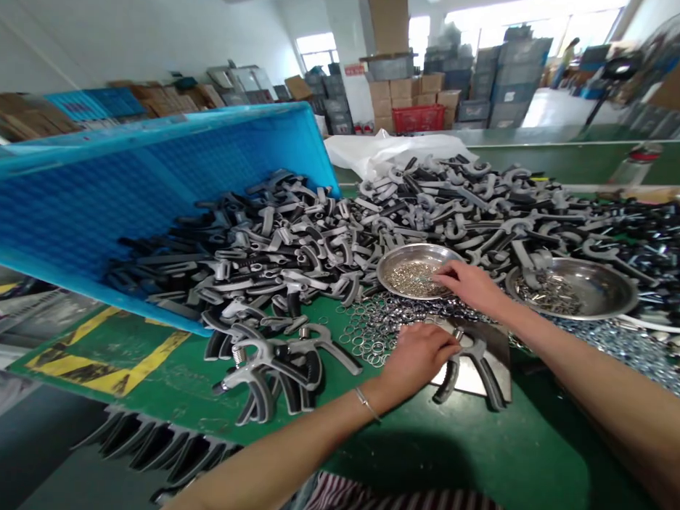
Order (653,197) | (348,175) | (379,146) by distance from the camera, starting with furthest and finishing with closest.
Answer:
1. (348,175)
2. (379,146)
3. (653,197)

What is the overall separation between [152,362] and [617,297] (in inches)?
34.13

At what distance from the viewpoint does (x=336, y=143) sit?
1144mm

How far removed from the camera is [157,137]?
14.89 inches

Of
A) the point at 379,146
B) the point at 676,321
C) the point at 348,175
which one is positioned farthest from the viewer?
the point at 348,175

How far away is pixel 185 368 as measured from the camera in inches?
19.17

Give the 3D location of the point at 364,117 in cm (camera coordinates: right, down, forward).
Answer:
(43.8, -292.2, 373.9)

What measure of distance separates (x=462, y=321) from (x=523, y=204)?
431 millimetres

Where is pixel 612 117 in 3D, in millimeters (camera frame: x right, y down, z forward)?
(1950, -1348, 1281)

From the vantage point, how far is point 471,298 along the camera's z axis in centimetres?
29.3

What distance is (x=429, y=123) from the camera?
2934mm

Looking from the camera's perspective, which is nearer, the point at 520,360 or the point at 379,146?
the point at 520,360

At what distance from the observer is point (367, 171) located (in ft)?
3.031

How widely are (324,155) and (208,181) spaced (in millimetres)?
303

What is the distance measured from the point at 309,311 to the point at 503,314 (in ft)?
1.278

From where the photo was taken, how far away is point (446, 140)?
88.8cm

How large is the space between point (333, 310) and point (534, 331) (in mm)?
374

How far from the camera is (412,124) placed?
119.09 inches

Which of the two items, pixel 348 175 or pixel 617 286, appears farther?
pixel 348 175

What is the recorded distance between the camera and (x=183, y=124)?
1.324 feet

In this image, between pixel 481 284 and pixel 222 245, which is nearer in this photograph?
pixel 481 284

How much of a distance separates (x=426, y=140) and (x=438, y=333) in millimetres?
950

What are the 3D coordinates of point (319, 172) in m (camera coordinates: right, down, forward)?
(-0.049, -0.324, 0.717)
